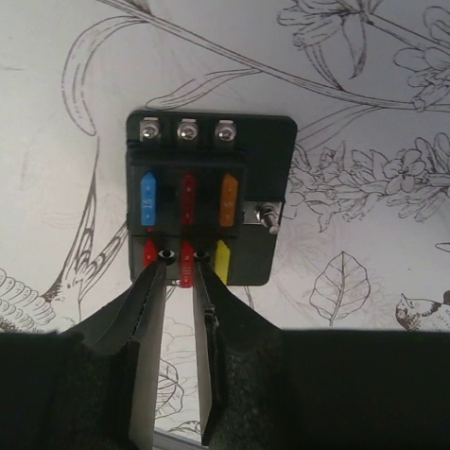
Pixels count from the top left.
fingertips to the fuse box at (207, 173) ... 4 cm
